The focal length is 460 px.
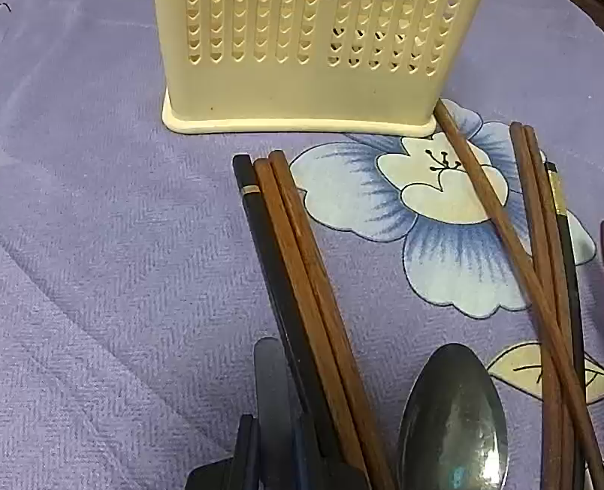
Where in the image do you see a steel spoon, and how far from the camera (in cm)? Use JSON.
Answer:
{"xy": [453, 443], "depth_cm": 11.4}

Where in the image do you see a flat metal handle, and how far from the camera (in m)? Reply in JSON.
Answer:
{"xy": [273, 405], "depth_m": 0.127}

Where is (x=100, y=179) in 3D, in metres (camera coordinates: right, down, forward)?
(-0.083, -0.029, 0.178)

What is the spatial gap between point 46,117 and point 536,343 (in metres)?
0.243

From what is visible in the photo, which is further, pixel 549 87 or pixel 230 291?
pixel 549 87

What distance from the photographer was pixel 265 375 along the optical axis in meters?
0.133

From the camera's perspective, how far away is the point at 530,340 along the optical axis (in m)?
0.153

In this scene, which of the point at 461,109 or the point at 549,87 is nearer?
the point at 461,109

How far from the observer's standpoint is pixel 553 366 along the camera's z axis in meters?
0.144

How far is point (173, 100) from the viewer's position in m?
0.193

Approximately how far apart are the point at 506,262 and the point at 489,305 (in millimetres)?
26

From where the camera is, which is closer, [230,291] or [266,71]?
[230,291]

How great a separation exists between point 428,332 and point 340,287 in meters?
0.034

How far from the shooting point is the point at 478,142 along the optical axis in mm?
223

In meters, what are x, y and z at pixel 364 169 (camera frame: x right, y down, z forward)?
(0.027, -0.033, 0.197)

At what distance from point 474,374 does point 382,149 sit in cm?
11.8

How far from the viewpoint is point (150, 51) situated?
247 mm

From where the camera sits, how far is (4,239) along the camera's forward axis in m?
0.155

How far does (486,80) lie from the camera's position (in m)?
0.270
